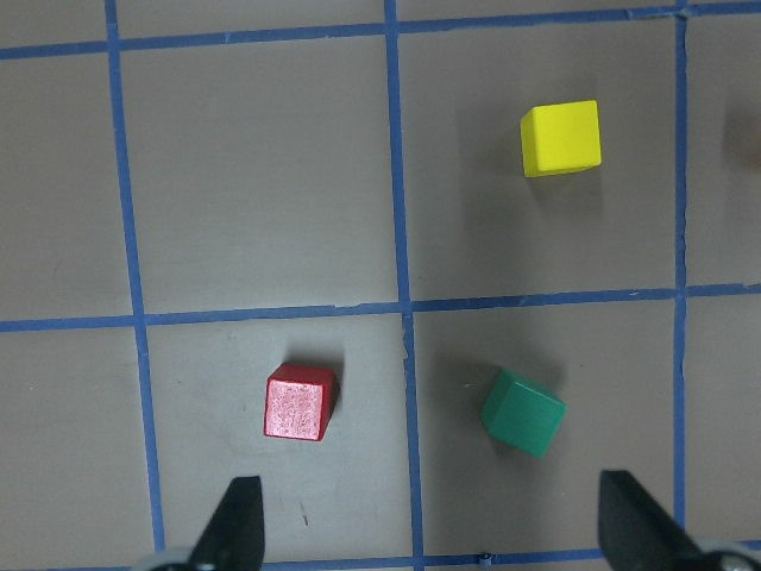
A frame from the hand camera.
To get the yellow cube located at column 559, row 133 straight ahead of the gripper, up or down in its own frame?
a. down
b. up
b.
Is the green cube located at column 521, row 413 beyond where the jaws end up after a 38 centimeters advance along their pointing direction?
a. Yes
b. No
b.
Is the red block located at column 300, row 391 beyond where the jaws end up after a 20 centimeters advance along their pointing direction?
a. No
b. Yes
b.
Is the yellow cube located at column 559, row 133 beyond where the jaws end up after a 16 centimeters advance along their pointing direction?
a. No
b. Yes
b.
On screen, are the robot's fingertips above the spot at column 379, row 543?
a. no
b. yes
b.
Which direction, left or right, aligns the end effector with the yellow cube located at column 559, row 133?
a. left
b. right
b.
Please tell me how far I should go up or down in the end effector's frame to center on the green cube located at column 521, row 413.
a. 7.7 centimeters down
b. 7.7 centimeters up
a.
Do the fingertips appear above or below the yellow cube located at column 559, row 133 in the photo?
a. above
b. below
b.
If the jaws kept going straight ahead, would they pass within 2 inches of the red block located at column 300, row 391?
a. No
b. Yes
a.
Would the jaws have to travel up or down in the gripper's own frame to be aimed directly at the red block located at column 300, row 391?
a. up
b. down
b.
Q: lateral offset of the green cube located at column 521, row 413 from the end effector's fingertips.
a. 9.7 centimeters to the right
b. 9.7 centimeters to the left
a.
